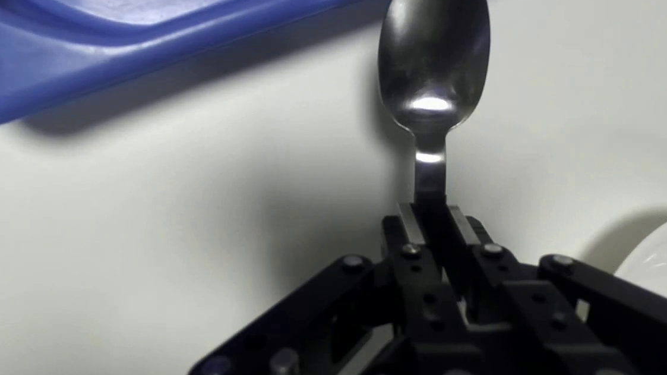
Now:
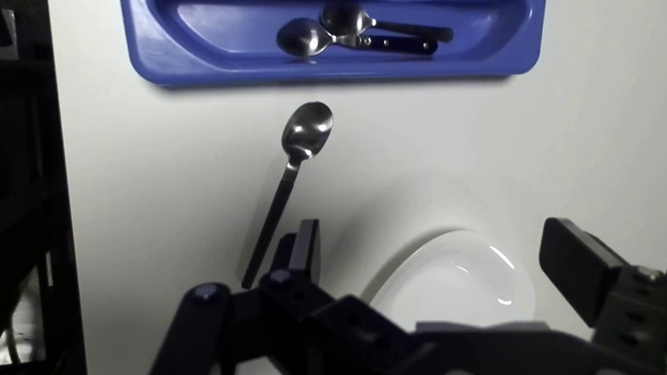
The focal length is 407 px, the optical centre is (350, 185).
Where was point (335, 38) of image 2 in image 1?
out of view
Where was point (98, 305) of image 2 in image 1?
out of view
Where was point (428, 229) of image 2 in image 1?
[608, 230]
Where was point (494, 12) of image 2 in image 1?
out of view
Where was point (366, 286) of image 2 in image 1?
hidden
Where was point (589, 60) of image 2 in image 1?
out of view
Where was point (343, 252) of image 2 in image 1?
hidden
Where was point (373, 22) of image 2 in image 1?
out of view
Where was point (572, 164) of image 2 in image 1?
out of view
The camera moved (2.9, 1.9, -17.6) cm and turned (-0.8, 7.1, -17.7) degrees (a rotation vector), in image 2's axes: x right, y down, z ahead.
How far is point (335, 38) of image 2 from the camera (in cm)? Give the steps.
In image 1: out of view, so can't triangulate
Depth ≈ 35.5 cm
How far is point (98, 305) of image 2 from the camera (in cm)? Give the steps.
In image 1: out of view, so can't triangulate
Depth ≈ 35.5 cm
